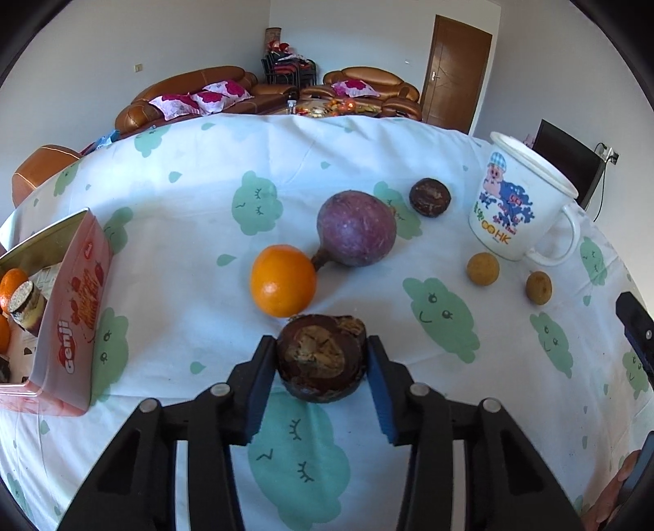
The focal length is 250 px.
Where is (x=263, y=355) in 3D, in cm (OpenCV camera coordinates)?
(-2.3, 3.1, 9.7)

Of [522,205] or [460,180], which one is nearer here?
[522,205]

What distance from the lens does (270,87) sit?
2462 millimetres

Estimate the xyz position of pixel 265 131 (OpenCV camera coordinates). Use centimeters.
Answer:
(-5.1, -13.9, 20.2)

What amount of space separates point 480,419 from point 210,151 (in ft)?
0.863

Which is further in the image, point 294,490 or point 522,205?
point 522,205

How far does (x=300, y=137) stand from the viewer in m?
0.209

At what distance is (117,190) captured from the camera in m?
0.181

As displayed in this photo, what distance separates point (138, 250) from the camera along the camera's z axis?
164 millimetres

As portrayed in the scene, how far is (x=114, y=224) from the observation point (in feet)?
0.574

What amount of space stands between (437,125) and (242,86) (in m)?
2.980

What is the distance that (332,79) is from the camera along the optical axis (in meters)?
2.674

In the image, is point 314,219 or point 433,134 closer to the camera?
point 314,219

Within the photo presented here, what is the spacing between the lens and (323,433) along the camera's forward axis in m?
0.100

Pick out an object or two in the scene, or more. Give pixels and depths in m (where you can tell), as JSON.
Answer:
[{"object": "smaller dark fruit", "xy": [431, 196], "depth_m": 0.204}, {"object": "pink open tin", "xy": [77, 301]}, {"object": "white mug", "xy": [515, 204], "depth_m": 0.152}, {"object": "purple round fruit", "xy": [356, 228], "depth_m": 0.133}]

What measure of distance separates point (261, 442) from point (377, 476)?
0.056 metres

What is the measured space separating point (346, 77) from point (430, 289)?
12.258 feet

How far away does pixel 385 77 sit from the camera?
2557mm
